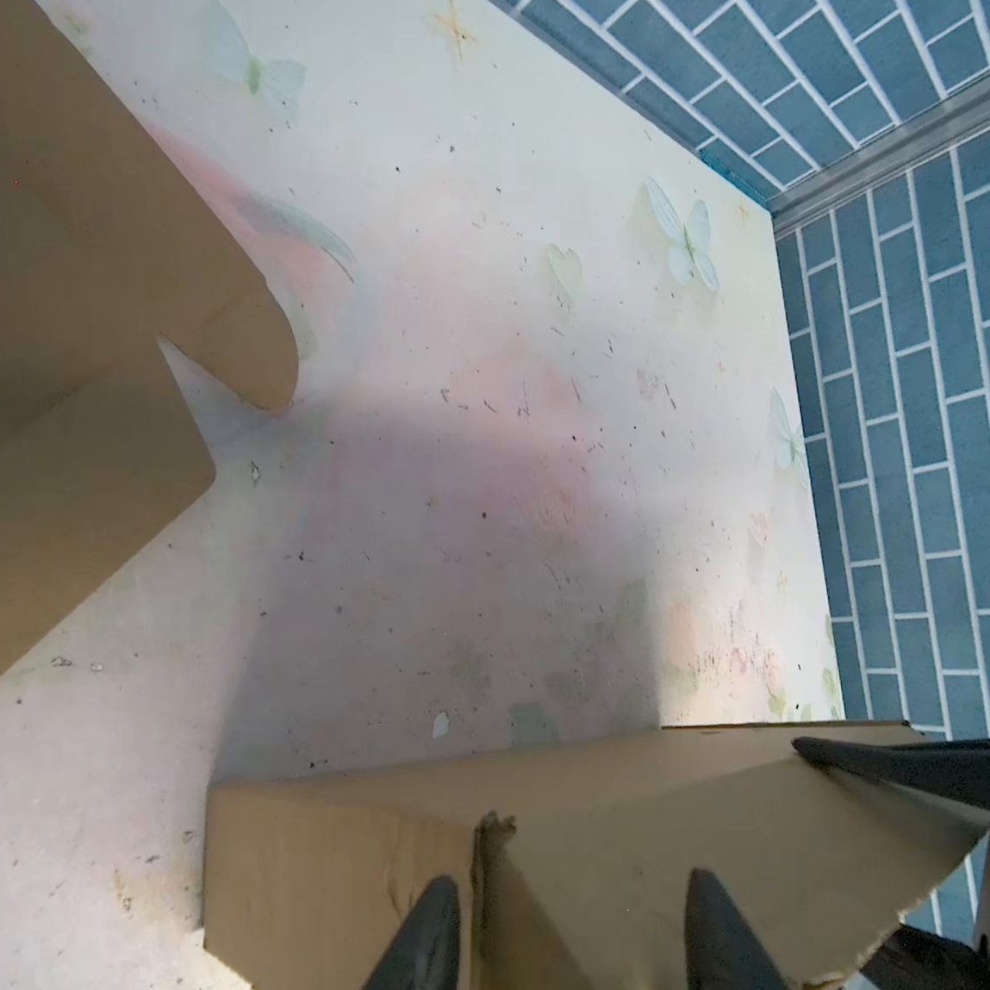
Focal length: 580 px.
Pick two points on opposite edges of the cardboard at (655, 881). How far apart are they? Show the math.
Actual size ≈ 25.0 cm
Opposite edges: (206, 938), (975, 842)
Size in the image = sqrt((975 - 206)^2 + (938 - 842)^2) = 775 px
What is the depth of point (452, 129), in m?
0.336
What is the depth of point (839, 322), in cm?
70.9
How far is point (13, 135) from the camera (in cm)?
19.3
